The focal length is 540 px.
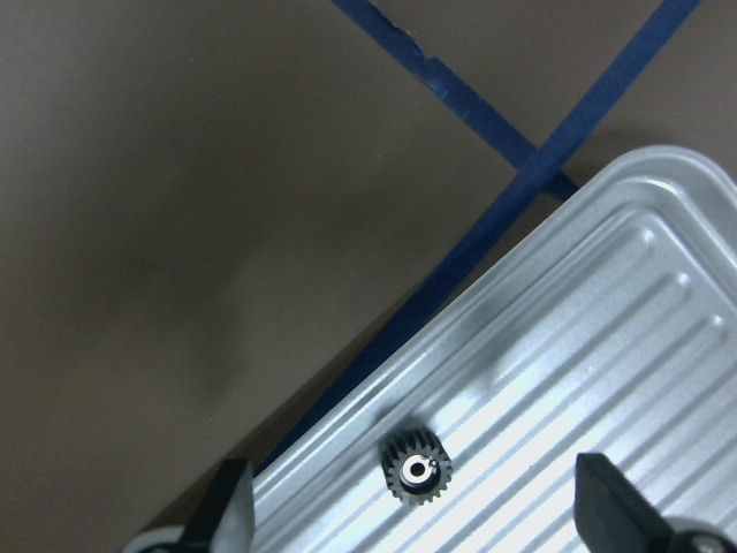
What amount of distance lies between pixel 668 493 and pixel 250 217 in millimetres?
175

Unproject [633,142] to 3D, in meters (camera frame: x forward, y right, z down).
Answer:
(0.182, 0.090, -0.046)

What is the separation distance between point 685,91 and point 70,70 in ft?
0.679

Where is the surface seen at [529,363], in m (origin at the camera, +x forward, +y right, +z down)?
(0.184, 0.055, 0.029)

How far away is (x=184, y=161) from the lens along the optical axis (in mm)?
179

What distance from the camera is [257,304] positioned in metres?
0.182

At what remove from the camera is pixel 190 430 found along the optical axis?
18.3 cm

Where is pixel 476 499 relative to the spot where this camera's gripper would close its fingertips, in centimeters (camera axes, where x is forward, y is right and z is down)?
(2.6, 2.5, 1.9)

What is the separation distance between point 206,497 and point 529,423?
0.111m

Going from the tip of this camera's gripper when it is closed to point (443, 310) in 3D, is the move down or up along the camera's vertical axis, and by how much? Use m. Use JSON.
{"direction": "up", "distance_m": 0.048}

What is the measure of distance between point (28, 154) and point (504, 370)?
17.6 cm

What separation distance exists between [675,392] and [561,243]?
0.220 ft

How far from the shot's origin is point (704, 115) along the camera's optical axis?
182 mm

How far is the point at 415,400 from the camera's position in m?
0.183

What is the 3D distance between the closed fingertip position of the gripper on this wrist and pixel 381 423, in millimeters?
25

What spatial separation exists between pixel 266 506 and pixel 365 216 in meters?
0.103

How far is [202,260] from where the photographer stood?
18.0 cm

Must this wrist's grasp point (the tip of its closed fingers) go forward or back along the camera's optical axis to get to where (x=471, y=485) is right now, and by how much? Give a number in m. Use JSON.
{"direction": "forward", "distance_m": 0.025}

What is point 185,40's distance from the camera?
0.177m

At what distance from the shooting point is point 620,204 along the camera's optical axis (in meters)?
0.181

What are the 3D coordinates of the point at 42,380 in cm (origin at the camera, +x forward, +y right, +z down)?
(18.1, -11.1, 3.5)

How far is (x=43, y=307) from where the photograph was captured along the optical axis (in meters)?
0.180
